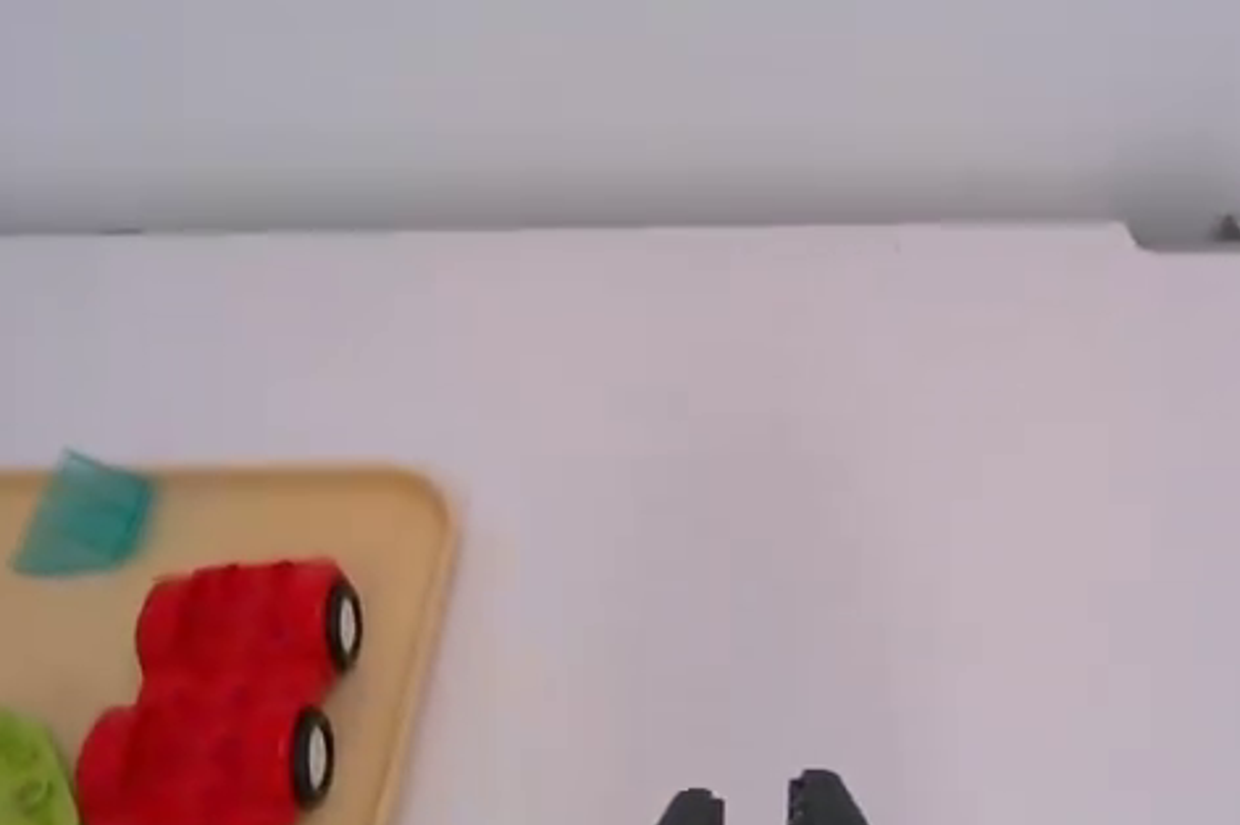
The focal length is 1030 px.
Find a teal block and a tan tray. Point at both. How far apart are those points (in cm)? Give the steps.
Teal block: at (80, 516), depth ≈ 35.7 cm
Tan tray: at (408, 587), depth ≈ 35.2 cm
Difference in the image plane ≈ 12.0 cm
Depth difference = 35.7 - 35.2 = 0.5 cm
Total distance = sqrt(difference in the image plane^2 + depth difference^2) = sqrt(12.0^2 + 0.5^2) = 12.0 cm
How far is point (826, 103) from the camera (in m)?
0.52
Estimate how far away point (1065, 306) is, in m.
0.49
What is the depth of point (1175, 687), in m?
0.33
